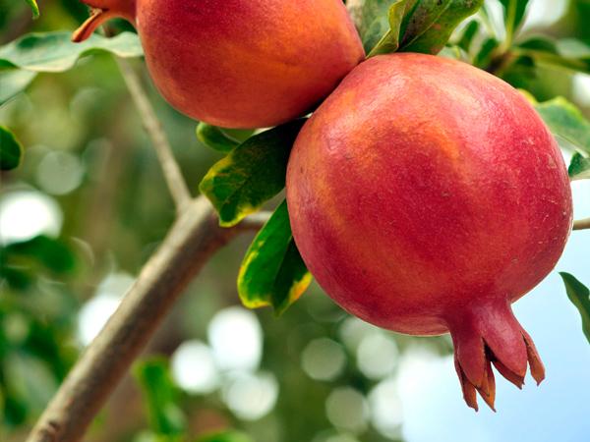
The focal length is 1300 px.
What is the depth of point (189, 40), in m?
0.382
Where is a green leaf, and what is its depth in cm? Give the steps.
Location: (273, 266)
Opposite edges: (266, 305), (283, 201)
Apparent size = √((283 − 266)² + (305 − 201)²) = 105 px
True size ≈ 3.8 cm
Depth = focal length × true size / apparent size = 1300 × 3.8 / 105 = 47.0 cm
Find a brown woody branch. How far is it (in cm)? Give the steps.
Location: (143, 293)
Opposite edges: (75, 440), (184, 181)
Apparent size = √((184 − 75)² + (440 − 181)²) = 281 px
True size ≈ 11.4 cm
Depth = focal length × true size / apparent size = 1300 × 11.4 / 281 = 52.7 cm
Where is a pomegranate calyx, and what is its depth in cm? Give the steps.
Location: (491, 349)
Opposite edges: (485, 304), (495, 410)
Apparent size = √((495 − 485)² + (410 − 304)²) = 106 px
True size ≈ 3.0 cm
Depth = focal length × true size / apparent size = 1300 × 3.0 / 106 = 36.8 cm
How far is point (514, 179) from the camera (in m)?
0.363
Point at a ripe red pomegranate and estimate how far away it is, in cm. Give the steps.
Location: (432, 207)
Opposite edges: (364, 63), (517, 384)
Apparent size = √((517 − 364)² + (384 − 63)²) = 356 px
True size ≈ 10.1 cm
Depth = focal length × true size / apparent size = 1300 × 10.1 / 356 = 36.9 cm
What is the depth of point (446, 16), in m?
0.407
